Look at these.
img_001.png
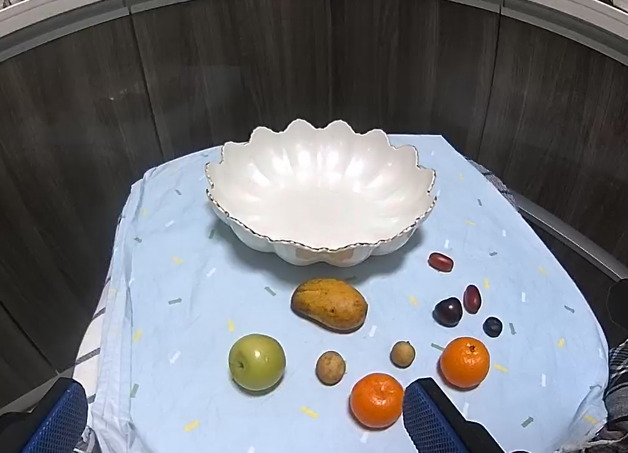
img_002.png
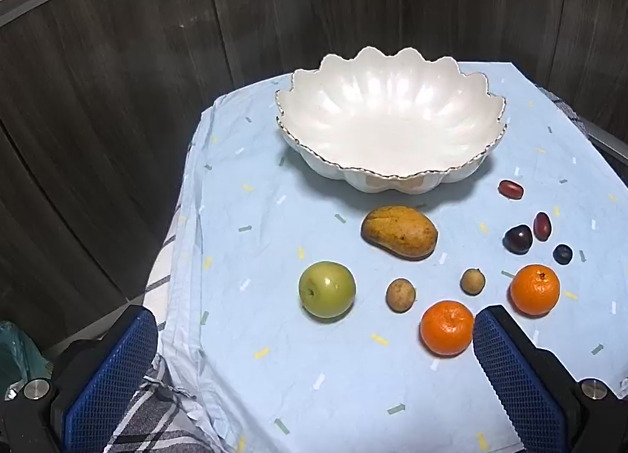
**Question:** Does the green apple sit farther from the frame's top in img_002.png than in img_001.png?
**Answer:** no

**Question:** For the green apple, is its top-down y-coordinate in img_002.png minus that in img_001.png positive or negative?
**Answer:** negative

